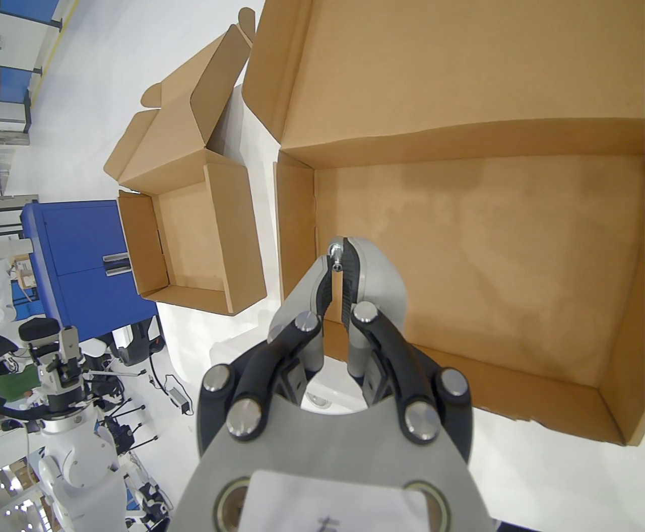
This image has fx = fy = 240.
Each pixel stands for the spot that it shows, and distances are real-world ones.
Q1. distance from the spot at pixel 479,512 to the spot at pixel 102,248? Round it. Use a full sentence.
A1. The segment joining the spot at pixel 479,512 and the spot at pixel 102,248 has a length of 143 centimetres.

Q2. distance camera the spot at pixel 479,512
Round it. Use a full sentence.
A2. Measured from the camera, the spot at pixel 479,512 is 4 centimetres away.

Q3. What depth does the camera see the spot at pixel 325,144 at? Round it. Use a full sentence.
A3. The range from the camera to the spot at pixel 325,144 is 22 centimetres.

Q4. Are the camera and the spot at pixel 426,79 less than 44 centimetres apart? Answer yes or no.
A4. yes

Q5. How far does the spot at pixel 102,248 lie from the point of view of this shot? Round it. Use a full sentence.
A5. The spot at pixel 102,248 is at a depth of 101 centimetres.

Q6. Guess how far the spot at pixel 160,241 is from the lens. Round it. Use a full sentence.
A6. Seen from the camera, the spot at pixel 160,241 lies at a depth of 53 centimetres.

